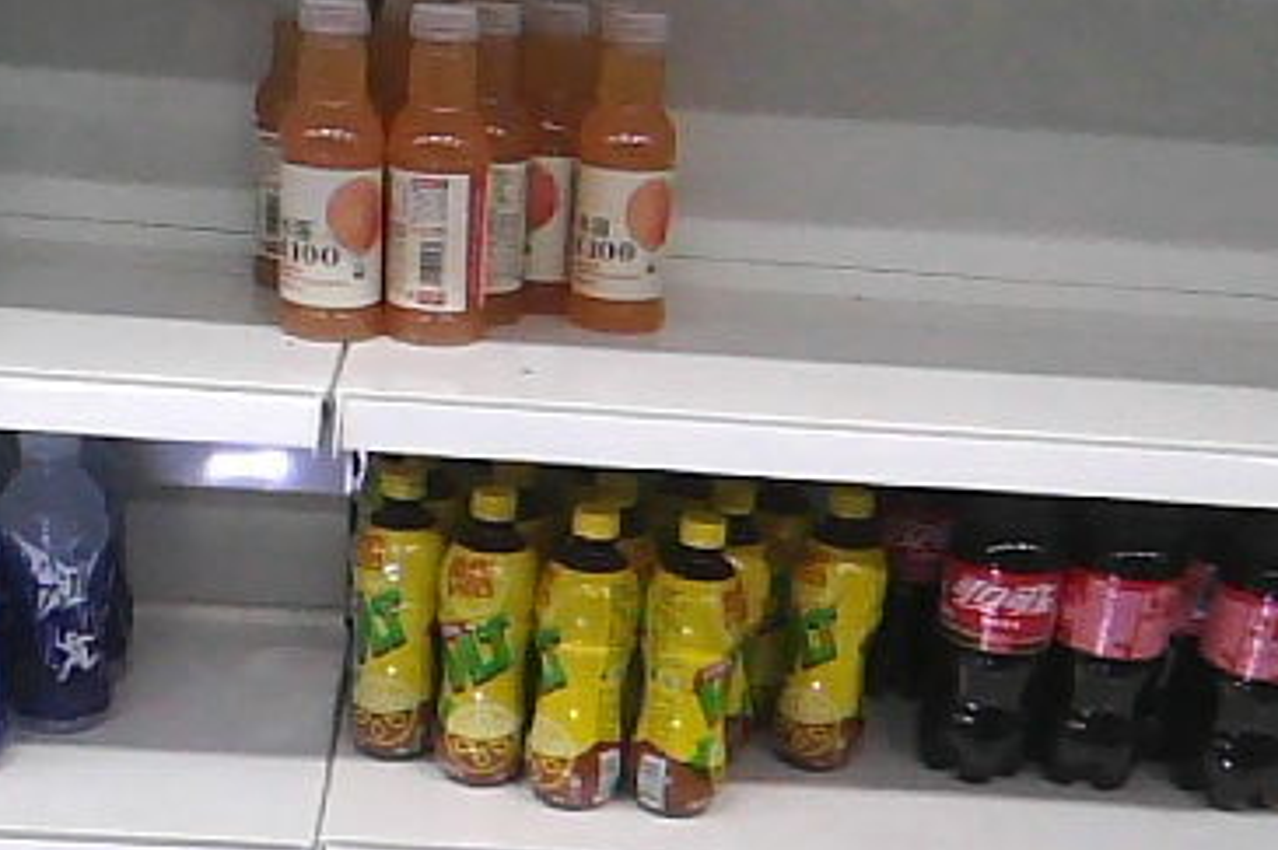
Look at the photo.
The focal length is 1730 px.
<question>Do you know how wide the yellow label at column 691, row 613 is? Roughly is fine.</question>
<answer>54 mm</answer>
